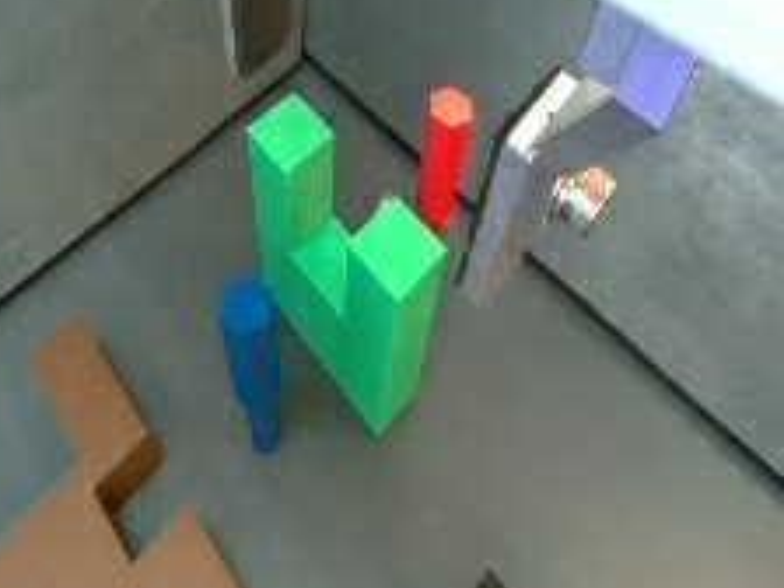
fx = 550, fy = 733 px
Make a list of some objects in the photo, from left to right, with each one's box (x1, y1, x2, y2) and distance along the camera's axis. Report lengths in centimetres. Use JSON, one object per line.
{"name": "blue peg", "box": [217, 273, 280, 455], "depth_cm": 21.2}
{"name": "green block", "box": [248, 94, 444, 434], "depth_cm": 24.1}
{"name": "red hexagonal peg", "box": [416, 88, 472, 234], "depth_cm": 26.6}

